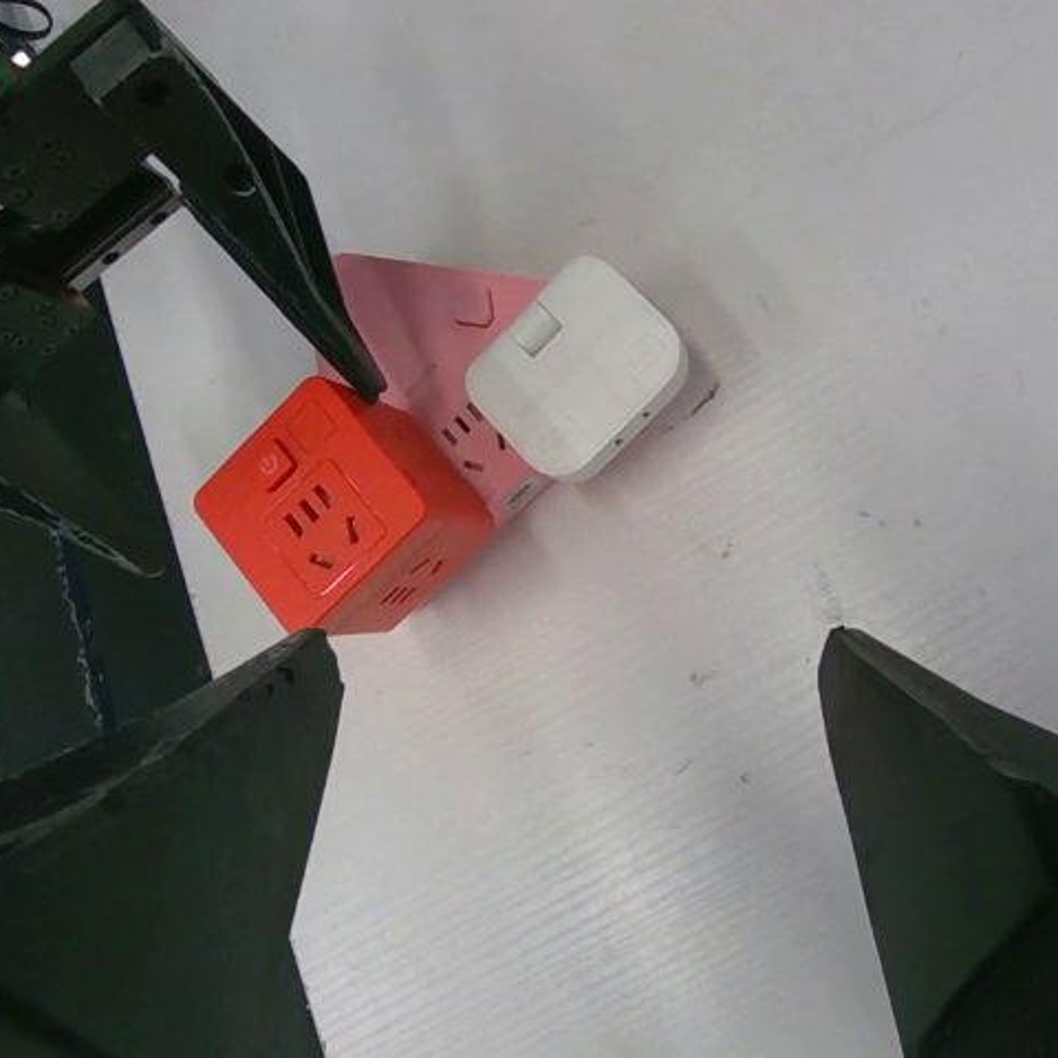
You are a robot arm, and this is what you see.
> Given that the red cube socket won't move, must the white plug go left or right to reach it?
Left
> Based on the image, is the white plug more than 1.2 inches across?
Yes
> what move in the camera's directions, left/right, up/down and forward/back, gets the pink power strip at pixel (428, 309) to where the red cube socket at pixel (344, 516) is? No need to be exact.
1 inch to the left / 3 inches down / 2 inches back
